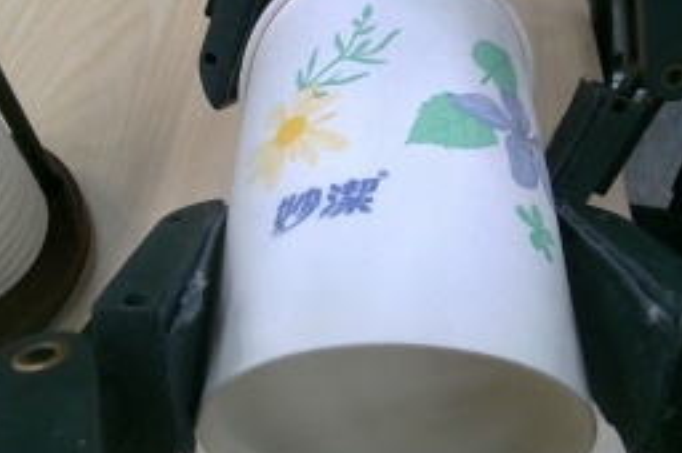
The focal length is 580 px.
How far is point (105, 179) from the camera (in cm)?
23.9
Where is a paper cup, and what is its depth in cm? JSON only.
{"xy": [395, 403], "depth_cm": 7.0}
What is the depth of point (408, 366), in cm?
6.4
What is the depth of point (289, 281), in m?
0.068
